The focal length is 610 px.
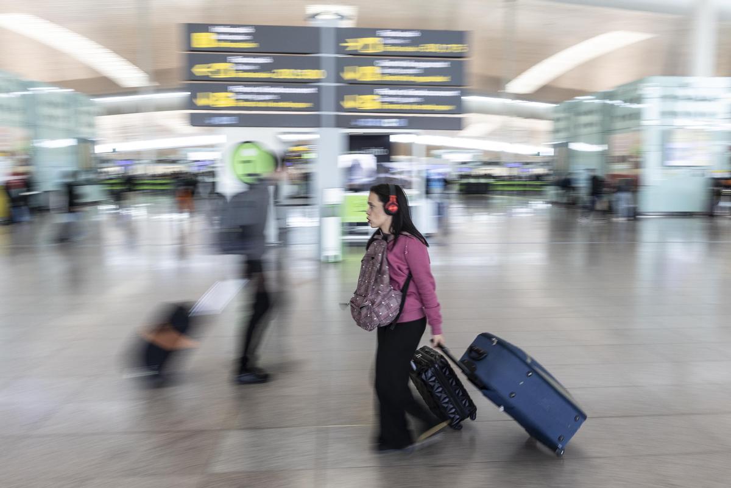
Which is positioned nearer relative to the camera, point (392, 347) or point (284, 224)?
point (392, 347)

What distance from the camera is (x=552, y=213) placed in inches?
914

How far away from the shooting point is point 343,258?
10.9 m

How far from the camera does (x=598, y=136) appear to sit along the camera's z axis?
25172 millimetres

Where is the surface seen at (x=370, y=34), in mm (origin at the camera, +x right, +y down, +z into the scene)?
(83, -3335, 9703)

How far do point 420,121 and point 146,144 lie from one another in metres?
22.9

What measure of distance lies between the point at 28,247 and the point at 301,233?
607 centimetres

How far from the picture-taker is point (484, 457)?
11.0 ft

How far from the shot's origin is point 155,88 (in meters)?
30.6

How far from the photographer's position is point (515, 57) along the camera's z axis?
3266 centimetres

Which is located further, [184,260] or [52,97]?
[52,97]

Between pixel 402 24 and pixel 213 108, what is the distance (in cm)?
2231

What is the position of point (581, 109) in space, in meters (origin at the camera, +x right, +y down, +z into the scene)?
(9.78, -6.08, 27.56)

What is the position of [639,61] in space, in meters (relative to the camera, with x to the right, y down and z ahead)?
(13.74, -9.14, 30.48)

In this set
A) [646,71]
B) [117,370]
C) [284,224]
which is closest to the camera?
[117,370]

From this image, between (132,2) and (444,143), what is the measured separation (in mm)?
29002

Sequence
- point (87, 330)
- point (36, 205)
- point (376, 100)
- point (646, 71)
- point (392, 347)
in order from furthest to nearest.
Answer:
point (646, 71)
point (36, 205)
point (376, 100)
point (87, 330)
point (392, 347)

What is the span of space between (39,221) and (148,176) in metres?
15.7

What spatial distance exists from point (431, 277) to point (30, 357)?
12.7 ft

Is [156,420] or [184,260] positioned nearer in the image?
[156,420]

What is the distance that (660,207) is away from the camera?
66.5 ft

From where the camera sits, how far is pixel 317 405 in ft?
13.5

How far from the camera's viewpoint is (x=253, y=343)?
4.64 metres
